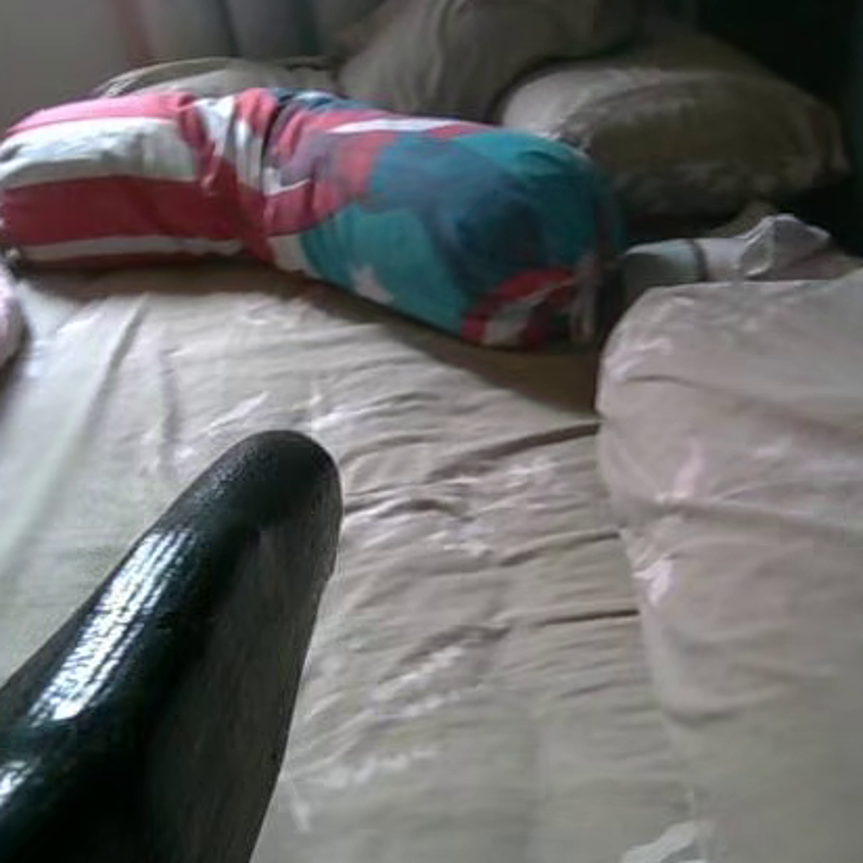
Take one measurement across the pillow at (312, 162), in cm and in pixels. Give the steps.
Actual size ~ 19.6 cm
Opposite edges: (293, 270), (324, 95)
Size in the image = sqrt((324 - 293)**2 + (270 - 95)**2) = 178 px
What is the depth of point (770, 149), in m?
0.937
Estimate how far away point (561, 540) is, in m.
0.629
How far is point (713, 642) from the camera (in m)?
0.403
